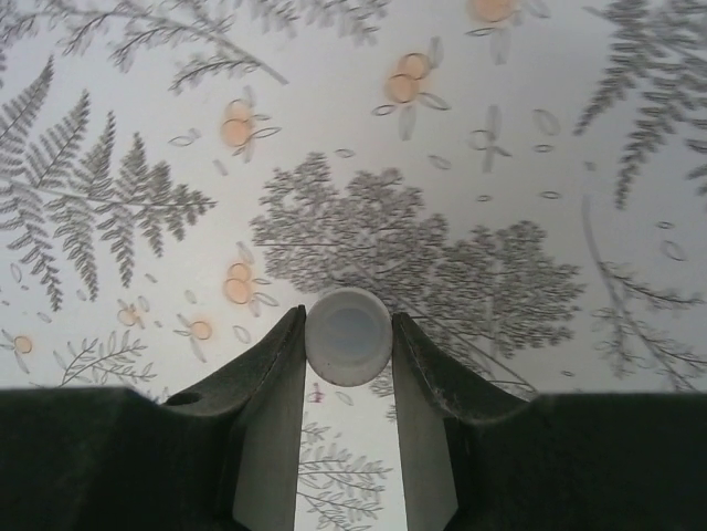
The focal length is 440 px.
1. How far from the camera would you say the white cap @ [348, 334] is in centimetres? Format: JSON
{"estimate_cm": 14.3}
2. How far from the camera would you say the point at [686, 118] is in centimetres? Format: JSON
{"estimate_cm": 13.3}
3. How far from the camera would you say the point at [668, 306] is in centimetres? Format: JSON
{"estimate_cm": 14.5}
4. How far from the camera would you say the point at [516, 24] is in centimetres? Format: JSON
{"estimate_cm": 13.6}
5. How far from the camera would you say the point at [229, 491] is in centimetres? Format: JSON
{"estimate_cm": 6.3}
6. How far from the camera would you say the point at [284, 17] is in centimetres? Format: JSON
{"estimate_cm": 14.7}
